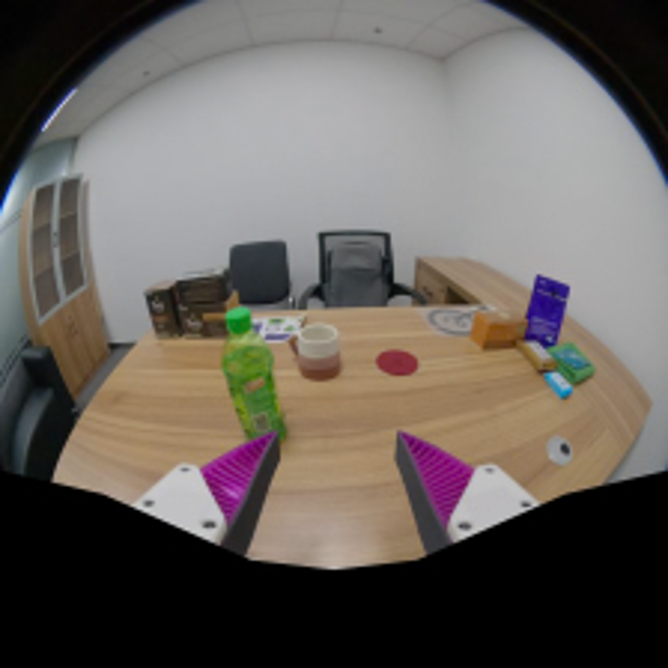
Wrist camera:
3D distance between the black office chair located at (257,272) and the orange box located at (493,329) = 1368 millimetres
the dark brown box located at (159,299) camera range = 574 millimetres
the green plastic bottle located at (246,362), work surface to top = 198 millimetres
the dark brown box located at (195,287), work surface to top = 171 millimetres
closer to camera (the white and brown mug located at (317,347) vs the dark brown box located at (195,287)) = The white and brown mug
